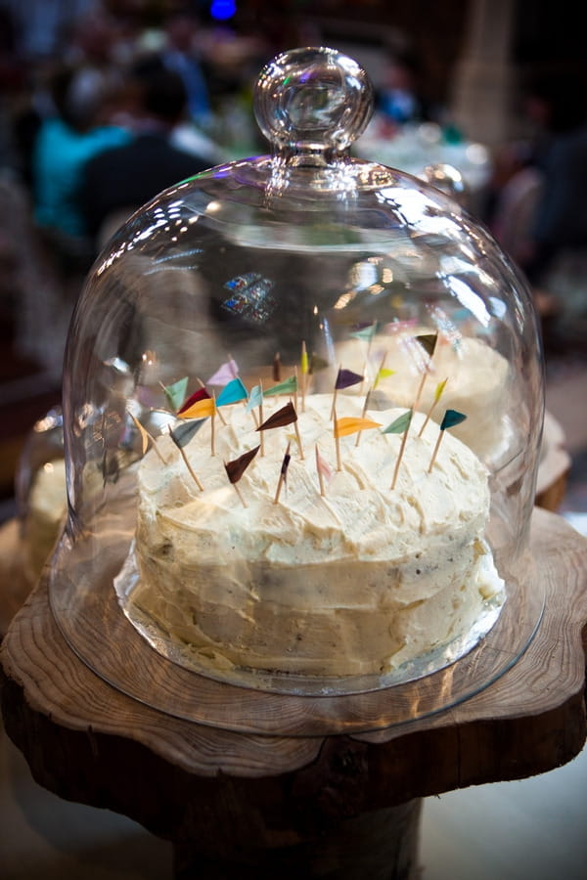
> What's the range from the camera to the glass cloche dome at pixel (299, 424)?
About 85.1 cm
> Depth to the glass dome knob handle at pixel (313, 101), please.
About 79.0 cm
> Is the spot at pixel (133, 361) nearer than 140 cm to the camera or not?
Yes
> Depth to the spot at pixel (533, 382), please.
About 87.5 cm
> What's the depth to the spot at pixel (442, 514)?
About 76.4 cm
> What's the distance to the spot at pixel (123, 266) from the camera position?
About 83.9 cm
